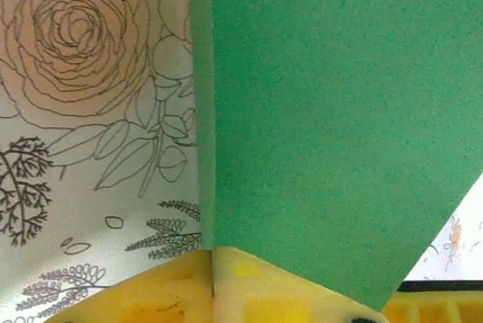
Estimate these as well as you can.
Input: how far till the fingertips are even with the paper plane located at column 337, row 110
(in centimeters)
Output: Approximately 2.6cm.
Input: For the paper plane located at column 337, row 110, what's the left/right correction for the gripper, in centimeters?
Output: Right: 3.0cm.
